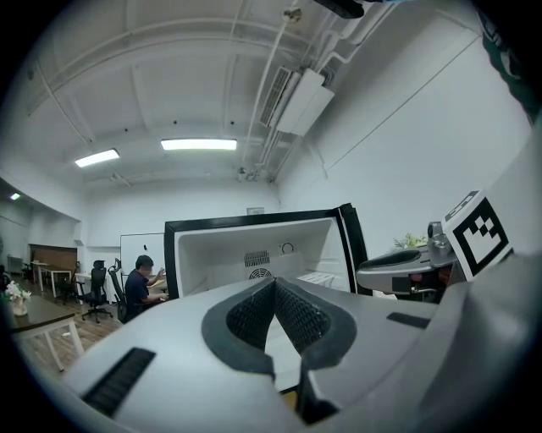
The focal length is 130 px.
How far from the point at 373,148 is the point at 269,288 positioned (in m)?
1.779

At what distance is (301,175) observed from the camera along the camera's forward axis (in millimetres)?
2468

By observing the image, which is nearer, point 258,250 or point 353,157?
point 258,250

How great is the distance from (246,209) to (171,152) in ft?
7.163

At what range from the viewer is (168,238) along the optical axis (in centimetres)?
20.2

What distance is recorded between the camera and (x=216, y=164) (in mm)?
2831

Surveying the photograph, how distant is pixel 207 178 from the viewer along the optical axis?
2948 millimetres

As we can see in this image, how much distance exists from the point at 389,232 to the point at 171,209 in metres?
3.929

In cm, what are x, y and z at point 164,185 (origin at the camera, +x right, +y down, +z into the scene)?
(-270.1, -72.8, 261.8)

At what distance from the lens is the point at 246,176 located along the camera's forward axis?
3.313 meters

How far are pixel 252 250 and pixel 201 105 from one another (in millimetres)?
2490

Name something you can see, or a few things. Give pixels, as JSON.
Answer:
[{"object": "person", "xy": [135, 288]}]

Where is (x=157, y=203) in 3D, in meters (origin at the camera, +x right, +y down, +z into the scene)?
(-2.738, -0.267, 2.460)

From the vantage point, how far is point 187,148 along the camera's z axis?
1.690 m

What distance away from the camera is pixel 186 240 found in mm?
225

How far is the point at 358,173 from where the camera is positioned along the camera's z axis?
139.6 cm

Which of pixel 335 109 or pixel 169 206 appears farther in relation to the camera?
pixel 169 206
